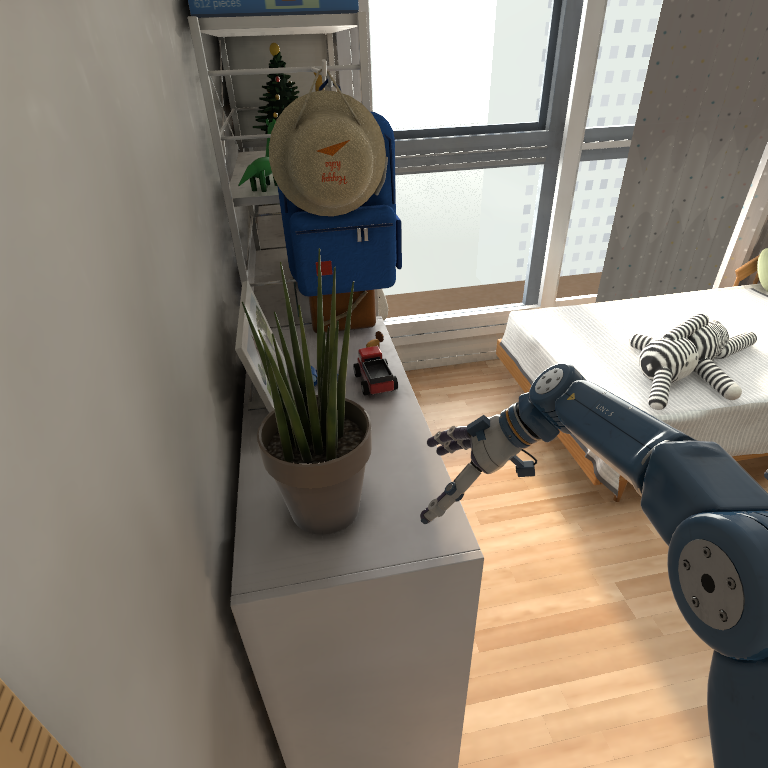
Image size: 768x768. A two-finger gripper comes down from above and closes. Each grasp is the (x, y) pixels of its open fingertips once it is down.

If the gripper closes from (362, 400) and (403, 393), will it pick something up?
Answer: No

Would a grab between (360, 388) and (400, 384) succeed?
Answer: Yes

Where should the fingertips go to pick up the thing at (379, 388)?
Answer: [[360, 391], [401, 386]]

